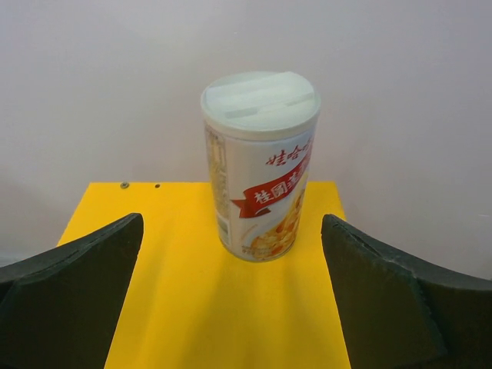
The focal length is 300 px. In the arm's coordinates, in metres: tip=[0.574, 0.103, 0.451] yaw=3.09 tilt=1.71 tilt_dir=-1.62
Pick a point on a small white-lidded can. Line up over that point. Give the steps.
Small white-lidded can: pixel (260, 114)
Going straight down, the gripper lands at: (236, 301)
Offset right in the image ≈ 0.015 m
Offset up in the image ≈ 0.035 m
Image right, in the arm's axes = (cos(yaw), sin(yaw)) = (cos(3.09), sin(3.09)) = (-0.999, 0.052)
Image up, in the arm's axes = (-sin(yaw), cos(yaw)) = (-0.052, -0.999)
Move = offset right · image right + offset up · image up = 0.015 · (-0.999, 0.052) + 0.035 · (-0.052, -0.999) = (-0.017, -0.034) m
Target = tip + move = (0.574, 0.103) + (-0.017, -0.034) = (0.557, 0.069) m
Distance to move = √((-0.017)² + (-0.034)²) = 0.038 m
Lined up before moving (within 0.02 m)? 0.038 ≥ 0.02, so no
